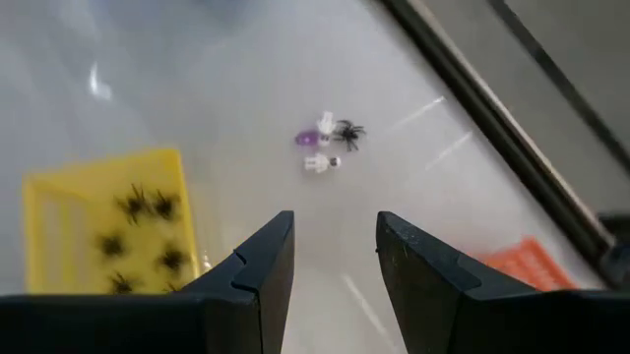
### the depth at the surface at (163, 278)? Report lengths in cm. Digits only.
27.6

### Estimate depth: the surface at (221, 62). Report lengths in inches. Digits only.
12.8

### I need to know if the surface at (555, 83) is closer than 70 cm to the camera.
no

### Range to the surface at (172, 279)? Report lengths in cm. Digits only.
27.7

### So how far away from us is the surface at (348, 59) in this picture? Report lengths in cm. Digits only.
34.0

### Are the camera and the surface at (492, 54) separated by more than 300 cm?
no

